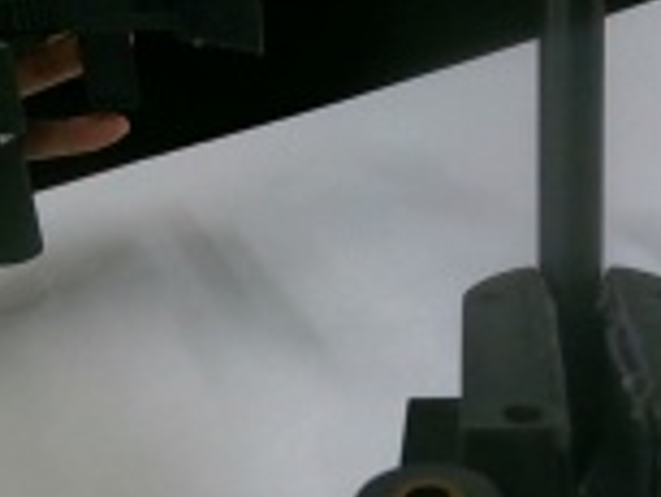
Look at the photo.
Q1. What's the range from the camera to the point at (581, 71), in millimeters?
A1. around 83 mm

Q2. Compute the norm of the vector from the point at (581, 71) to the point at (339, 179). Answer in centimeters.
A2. around 35.6 cm

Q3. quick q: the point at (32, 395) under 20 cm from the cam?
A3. no

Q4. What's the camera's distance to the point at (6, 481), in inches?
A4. around 11.8 in

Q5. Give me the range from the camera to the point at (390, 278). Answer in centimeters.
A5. around 34.5 cm

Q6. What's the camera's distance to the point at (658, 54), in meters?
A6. around 0.478 m

